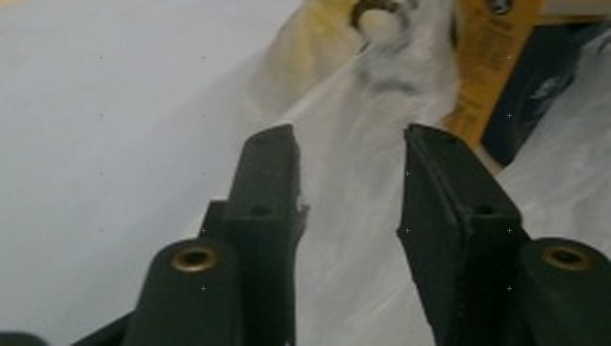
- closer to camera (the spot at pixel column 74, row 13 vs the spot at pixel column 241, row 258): The spot at pixel column 241, row 258
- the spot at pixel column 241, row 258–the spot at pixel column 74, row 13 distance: 34.6 centimeters
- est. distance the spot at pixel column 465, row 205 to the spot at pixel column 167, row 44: 30.3 centimeters
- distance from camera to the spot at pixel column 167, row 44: 34.7 centimeters
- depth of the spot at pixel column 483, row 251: 7.7 centimeters
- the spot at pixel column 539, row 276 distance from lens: 6.8 centimeters
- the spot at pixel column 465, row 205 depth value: 7.9 centimeters
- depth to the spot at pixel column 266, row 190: 8.2 centimeters
